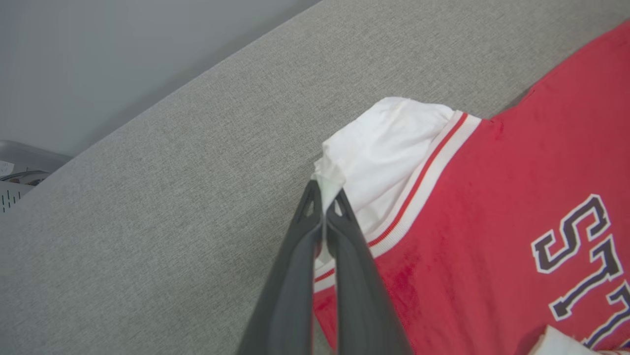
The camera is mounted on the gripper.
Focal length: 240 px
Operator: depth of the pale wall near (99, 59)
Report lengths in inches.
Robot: 13.4 inches
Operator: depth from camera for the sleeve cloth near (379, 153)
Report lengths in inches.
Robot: 6.4 inches
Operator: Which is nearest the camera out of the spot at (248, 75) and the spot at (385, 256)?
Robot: The spot at (385, 256)
